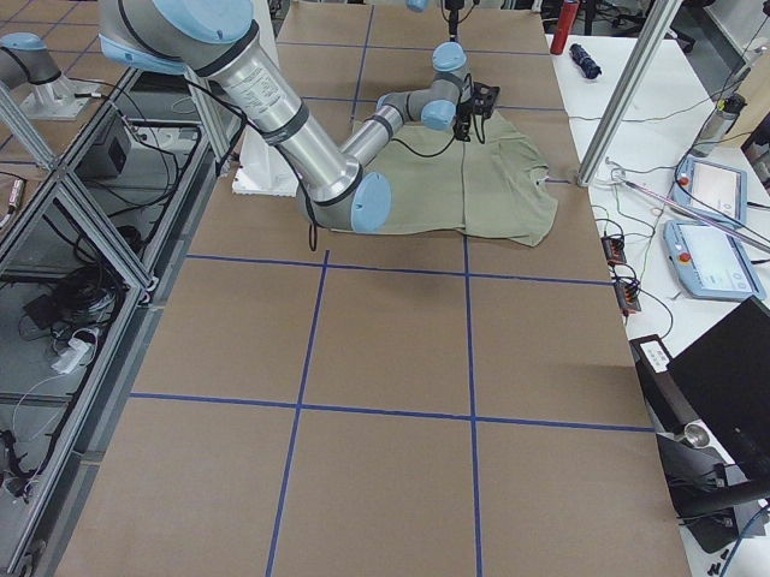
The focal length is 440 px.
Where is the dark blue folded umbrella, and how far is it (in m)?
(587, 65), 1.985 m
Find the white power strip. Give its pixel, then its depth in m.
(77, 349), 1.839 m
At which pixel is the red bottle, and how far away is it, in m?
(566, 19), 1.979 m
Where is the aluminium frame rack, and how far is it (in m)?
(89, 260), 2.097 m
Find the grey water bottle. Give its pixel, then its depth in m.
(727, 111), 1.558 m
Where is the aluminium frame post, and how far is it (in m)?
(656, 27), 1.027 m
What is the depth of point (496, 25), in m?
2.063
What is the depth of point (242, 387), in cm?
104.6
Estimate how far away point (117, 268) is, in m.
1.953
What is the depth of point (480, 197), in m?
1.411
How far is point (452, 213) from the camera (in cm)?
136.6
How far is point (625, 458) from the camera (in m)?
0.956
